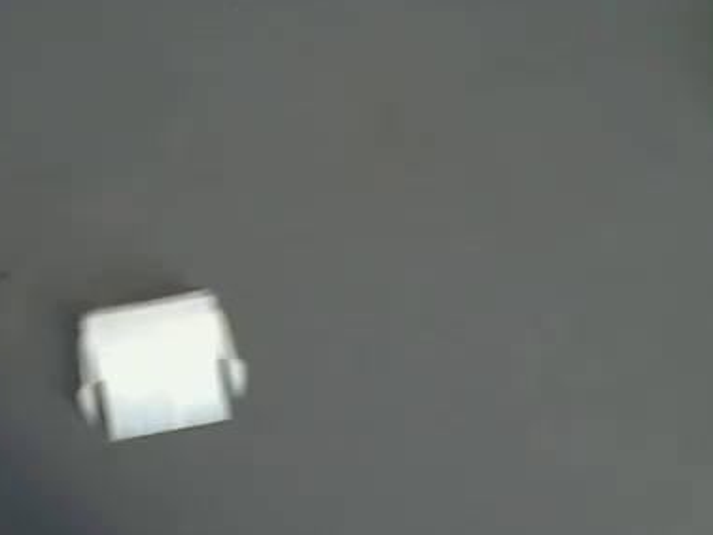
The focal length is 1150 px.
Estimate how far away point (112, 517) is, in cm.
22.9
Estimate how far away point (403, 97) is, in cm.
21.8
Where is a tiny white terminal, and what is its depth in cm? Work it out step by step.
Position in the image: (157, 365)
Opposite edges: (78, 380), (236, 351)
Size in the image = sqrt((236 - 78)**2 + (380 - 351)**2) = 161 px
Real size ~ 3.0 cm
Depth = focal length * real size / size in the image = 1150 * 3.0 / 161 = 21.4 cm
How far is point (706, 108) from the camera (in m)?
0.226
